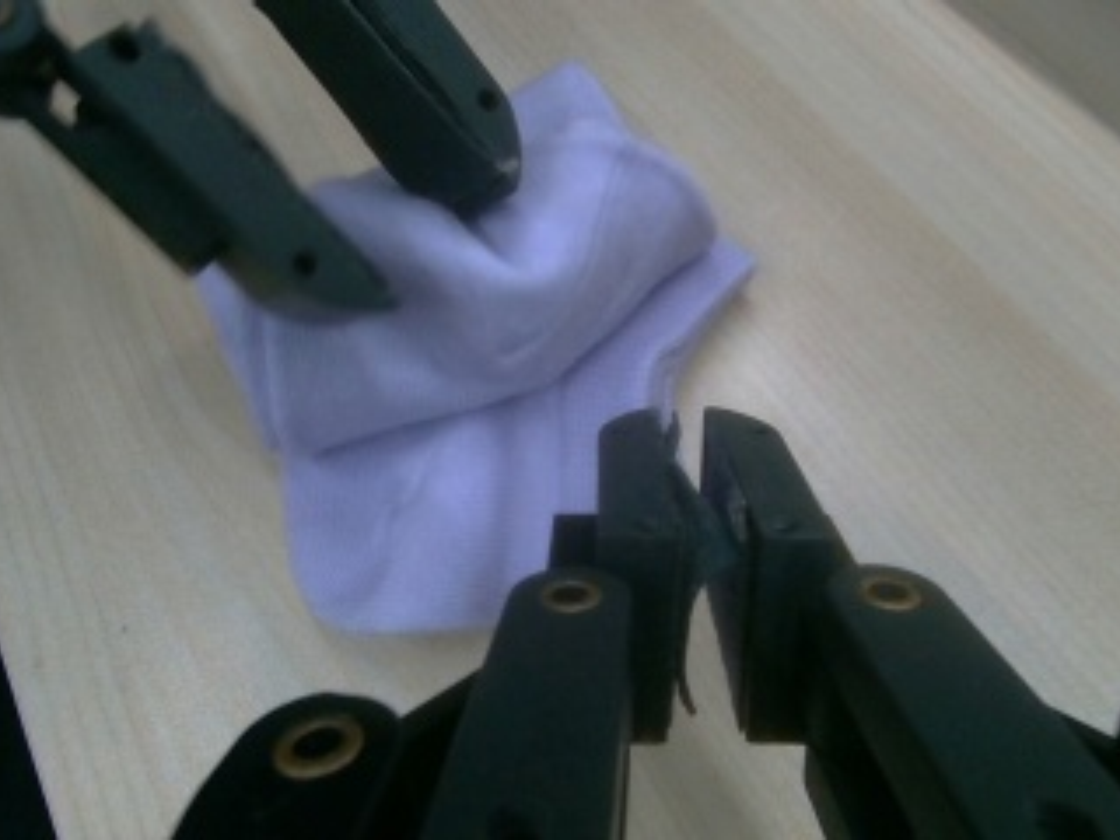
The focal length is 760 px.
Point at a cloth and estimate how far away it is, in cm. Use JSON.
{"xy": [435, 404], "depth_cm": 12.5}
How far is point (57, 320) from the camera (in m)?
0.161
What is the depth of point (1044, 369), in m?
0.140
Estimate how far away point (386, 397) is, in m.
0.121
